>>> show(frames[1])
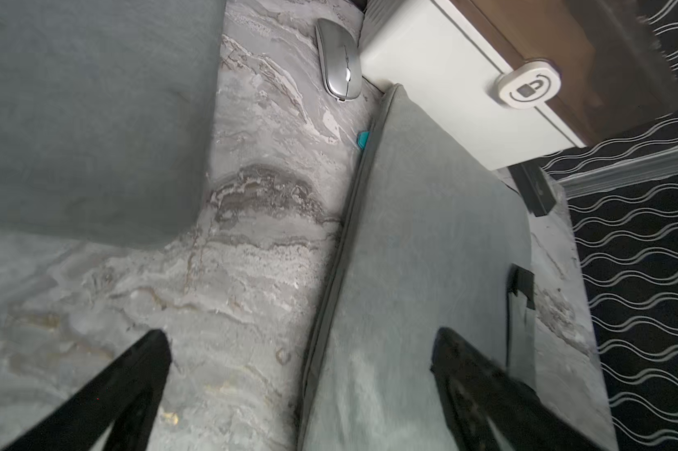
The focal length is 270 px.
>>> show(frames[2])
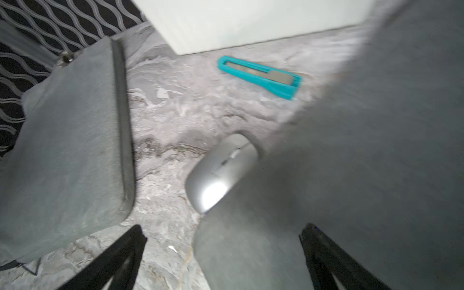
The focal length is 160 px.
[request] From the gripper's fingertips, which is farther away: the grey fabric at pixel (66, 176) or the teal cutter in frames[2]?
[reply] The grey fabric
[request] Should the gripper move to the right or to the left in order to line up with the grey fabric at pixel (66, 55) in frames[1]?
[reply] Left
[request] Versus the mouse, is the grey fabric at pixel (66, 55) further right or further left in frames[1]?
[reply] Left
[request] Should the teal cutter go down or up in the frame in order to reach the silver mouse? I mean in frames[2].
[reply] Down
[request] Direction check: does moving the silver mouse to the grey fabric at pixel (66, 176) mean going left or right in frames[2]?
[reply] Left
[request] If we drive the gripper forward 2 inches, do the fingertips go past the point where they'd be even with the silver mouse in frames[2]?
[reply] No
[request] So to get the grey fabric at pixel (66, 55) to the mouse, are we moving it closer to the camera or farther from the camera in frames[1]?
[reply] Farther
